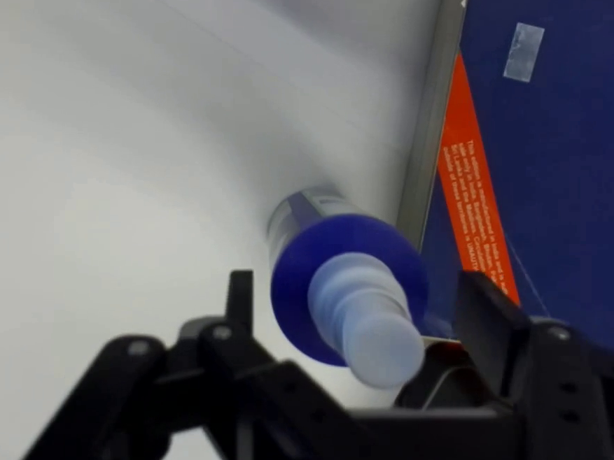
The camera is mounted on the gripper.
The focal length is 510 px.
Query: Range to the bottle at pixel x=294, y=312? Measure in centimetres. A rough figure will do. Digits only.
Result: 17
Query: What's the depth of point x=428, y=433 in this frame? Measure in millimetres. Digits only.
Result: 93
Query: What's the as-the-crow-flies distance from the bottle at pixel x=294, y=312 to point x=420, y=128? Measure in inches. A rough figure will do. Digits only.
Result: 6
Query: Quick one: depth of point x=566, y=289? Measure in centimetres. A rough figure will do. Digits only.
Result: 28
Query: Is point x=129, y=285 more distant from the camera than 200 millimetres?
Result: yes
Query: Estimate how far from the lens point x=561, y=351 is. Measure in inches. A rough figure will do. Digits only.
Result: 5
